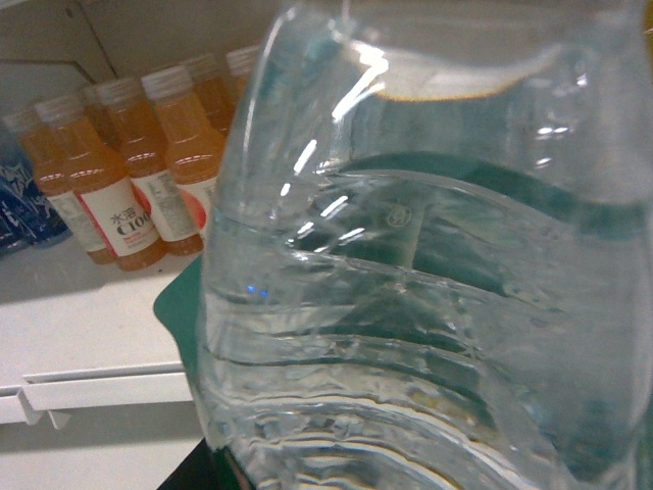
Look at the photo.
Input: Tell me how far into the scene the white shelf near (93, 317) sits, measured from the camera. No need to be exact.
Output: 420 millimetres
Input: From the camera's point of view, is pixel (174, 82) or pixel (84, 97) farther away?
Output: pixel (84, 97)
Input: What's the range from the camera to pixel (137, 206)? No need to be exact.
Output: 457 millimetres
Input: Depth-wise, pixel (62, 20) or pixel (12, 389): which comes first?
Output: pixel (12, 389)
Input: Can you tell how far pixel (201, 68) is from the camera? No need to be exact.
Output: 368 millimetres
Input: How far does pixel (174, 82) sit from the white shelf near (93, 317)? No need to be exact.
Output: 253 millimetres
